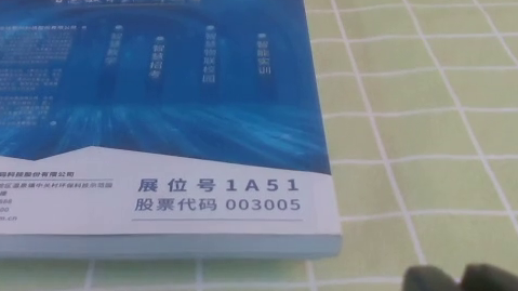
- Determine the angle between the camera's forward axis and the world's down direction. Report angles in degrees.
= 51
